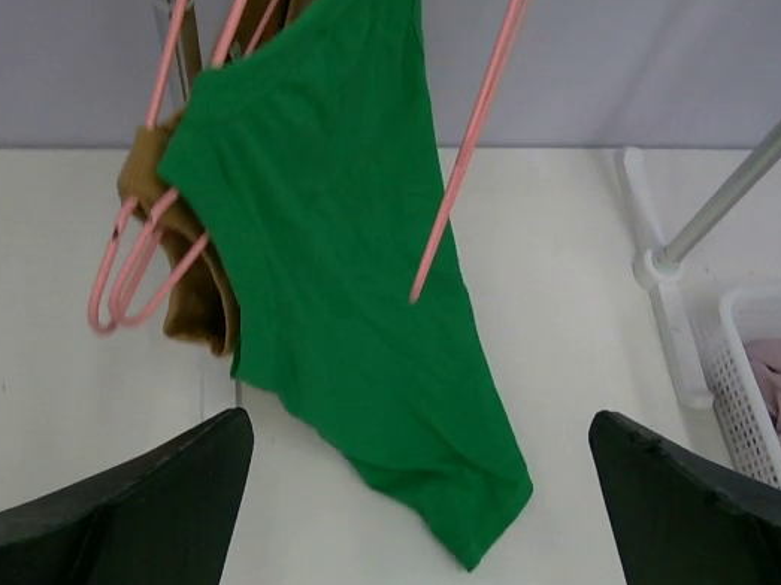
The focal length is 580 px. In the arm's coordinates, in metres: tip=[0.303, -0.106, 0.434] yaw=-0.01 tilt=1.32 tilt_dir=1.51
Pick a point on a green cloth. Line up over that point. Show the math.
Green cloth: at (300, 157)
Going straight down, the gripper lands at: (339, 566)
Gap right in the image ≈ -0.055 m
Gap up in the image ≈ 0.202 m
Image right, in the arm's axes = (cos(yaw), sin(yaw)) = (cos(-0.01), sin(-0.01)) = (1.000, -0.010)
Image up, in the arm's axes = (-sin(yaw), cos(yaw)) = (0.010, 1.000)
Move = gap right × image right + gap up × image up = -0.055 × (1.000, -0.010) + 0.202 × (0.010, 1.000) = (-0.053, 0.203) m
Goal = tip + move = (0.303, -0.106) + (-0.053, 0.203) = (0.250, 0.097) m
Distance to move = √((-0.053)² + 0.203²) = 0.210 m
Already lined up (within 0.02 m)? 0.210 ≥ 0.02, so no
